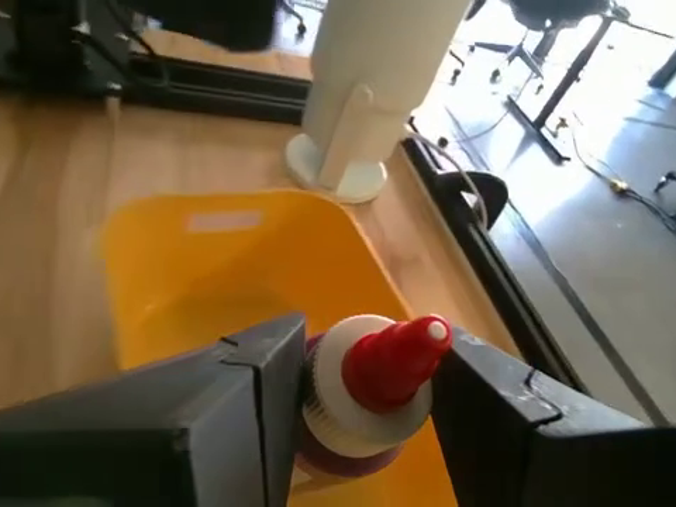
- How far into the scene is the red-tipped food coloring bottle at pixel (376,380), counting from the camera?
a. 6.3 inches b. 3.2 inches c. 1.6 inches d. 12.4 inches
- b
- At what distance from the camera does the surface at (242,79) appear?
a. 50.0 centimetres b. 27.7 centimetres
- a
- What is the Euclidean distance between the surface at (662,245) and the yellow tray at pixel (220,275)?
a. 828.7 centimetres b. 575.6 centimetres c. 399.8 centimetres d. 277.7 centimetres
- d
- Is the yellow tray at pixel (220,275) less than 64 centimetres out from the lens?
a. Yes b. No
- a
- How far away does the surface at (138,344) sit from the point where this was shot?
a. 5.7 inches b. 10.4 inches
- b
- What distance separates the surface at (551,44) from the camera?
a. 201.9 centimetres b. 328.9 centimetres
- b
